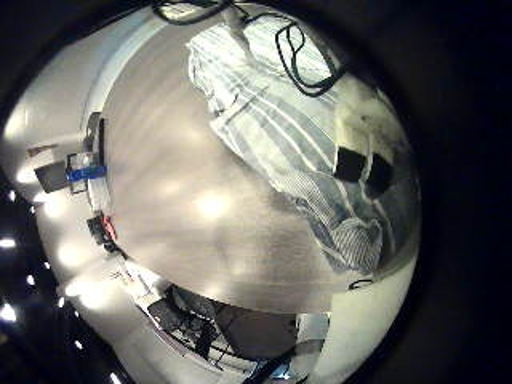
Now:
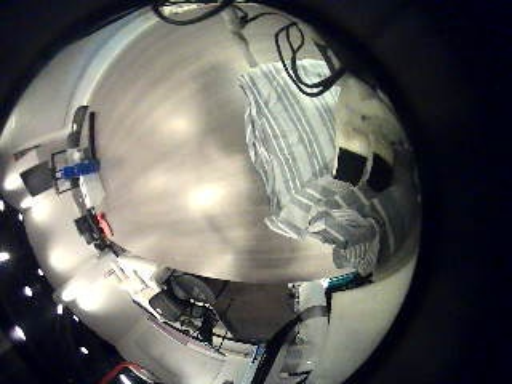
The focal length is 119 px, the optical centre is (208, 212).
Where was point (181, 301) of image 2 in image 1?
[181, 311]
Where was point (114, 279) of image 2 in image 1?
[119, 281]
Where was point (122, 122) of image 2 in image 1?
[125, 130]
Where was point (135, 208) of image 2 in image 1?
[133, 215]
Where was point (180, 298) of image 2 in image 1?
[180, 308]
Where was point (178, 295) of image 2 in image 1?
[179, 305]
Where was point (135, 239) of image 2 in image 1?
[134, 245]
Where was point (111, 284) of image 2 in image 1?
[115, 285]
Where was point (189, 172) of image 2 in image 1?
[176, 180]
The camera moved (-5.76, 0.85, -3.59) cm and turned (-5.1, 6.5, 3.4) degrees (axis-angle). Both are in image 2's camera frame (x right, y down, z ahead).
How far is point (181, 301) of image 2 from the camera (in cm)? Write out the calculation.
Match in image 1: (181, 311)
Lens distortion: too large to triangulate
Depth by eye ≈ 123.6 cm
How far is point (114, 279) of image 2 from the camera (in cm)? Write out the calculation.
Match in image 1: (119, 281)
Lens distortion: too large to triangulate
Depth by eye ≈ 291.2 cm
